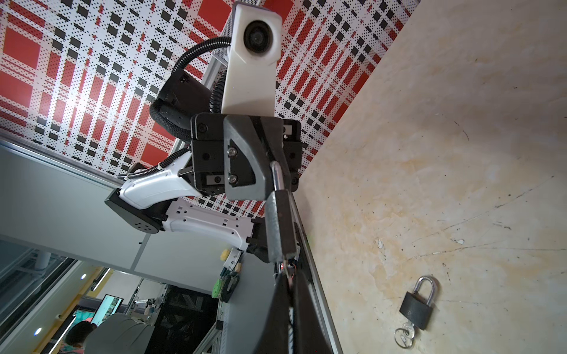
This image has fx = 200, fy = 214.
What's the range from the camera to the padlock at (x=278, y=226)?
1) 0.09 m
2) 0.14 m
Answer: 1
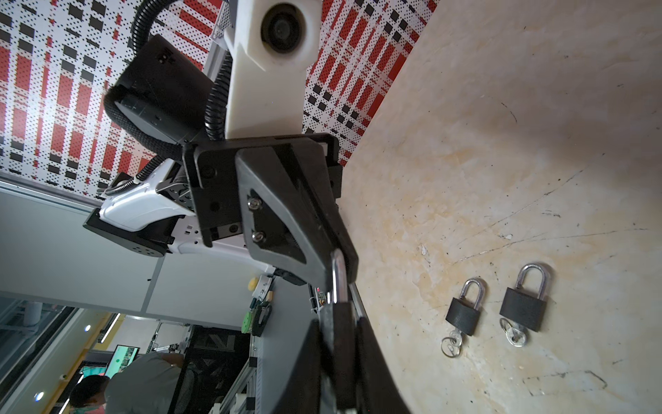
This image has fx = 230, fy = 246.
What's the range from the camera to the surface at (x=533, y=23)?
1) 0.19 m
2) 0.34 m
Answer: 2
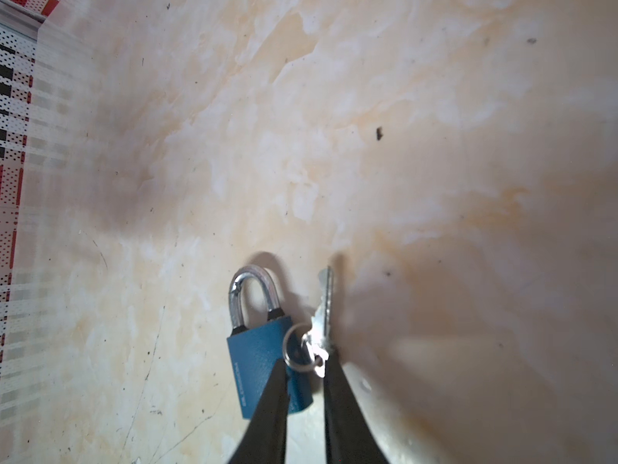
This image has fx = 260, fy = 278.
What's the range from the camera to the surface at (x=204, y=85)?
1) 0.17 m
2) 0.08 m
Answer: 1
